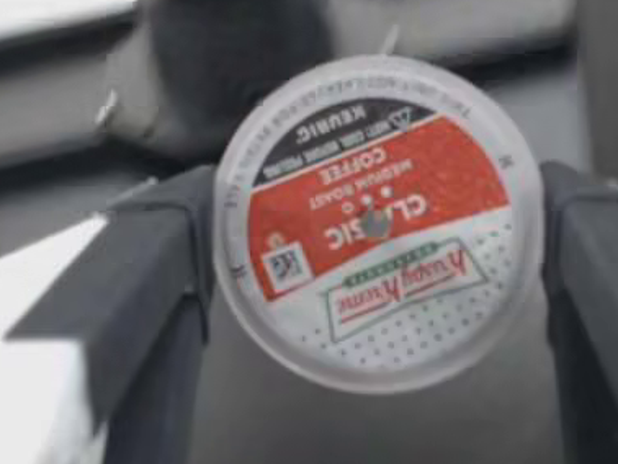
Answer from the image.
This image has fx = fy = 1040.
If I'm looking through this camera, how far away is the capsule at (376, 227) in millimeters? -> 121 mm
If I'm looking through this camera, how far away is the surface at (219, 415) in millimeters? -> 513 mm
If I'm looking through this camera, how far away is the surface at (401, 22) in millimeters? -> 755 mm
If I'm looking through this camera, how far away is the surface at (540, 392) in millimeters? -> 486 mm
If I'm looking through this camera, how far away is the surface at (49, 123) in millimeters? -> 737 mm
